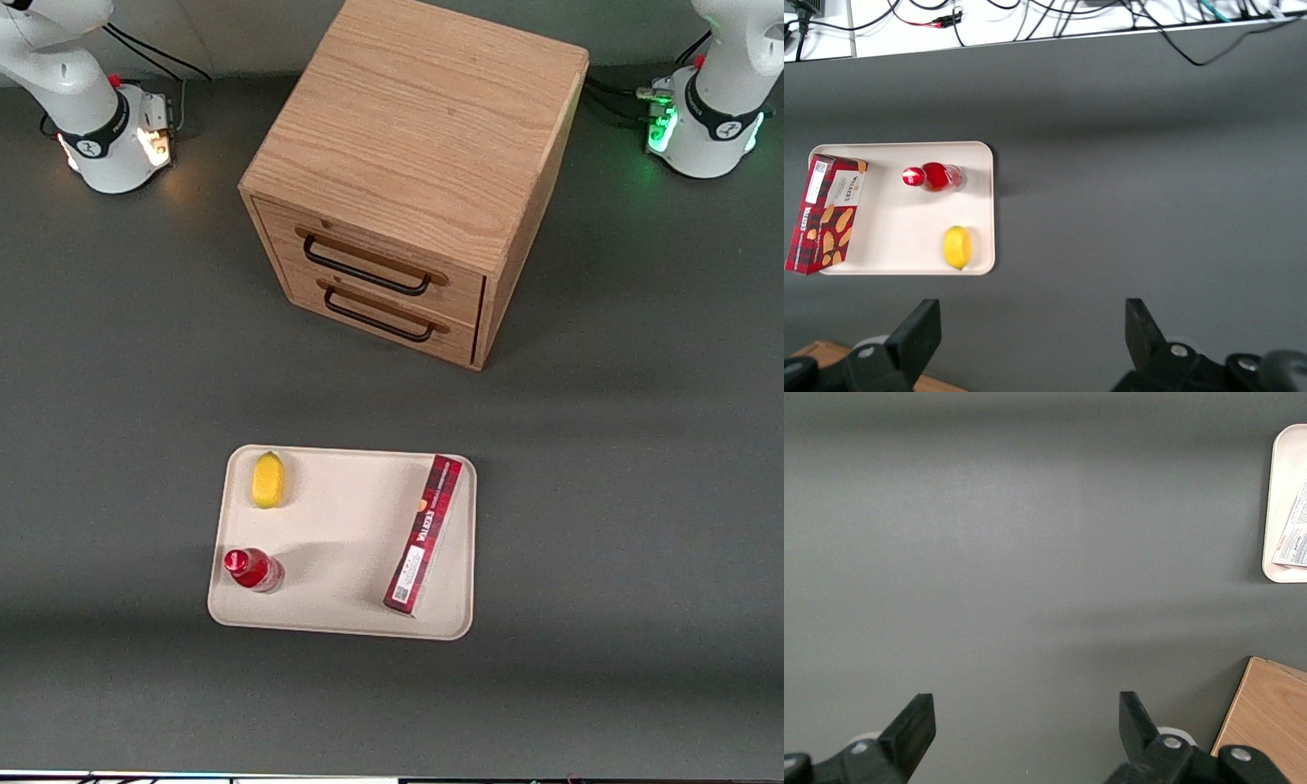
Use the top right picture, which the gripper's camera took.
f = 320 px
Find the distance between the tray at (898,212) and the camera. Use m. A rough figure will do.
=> The camera is 0.65 m from the tray at (898,212).
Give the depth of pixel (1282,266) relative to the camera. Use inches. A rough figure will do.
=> About 25 in.
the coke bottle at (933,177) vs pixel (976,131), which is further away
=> Pixel (976,131) is the more distant one.
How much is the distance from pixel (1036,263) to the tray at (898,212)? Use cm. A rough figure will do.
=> Around 30 cm.
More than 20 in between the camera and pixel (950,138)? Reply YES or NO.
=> YES
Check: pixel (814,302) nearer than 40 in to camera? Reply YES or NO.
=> YES
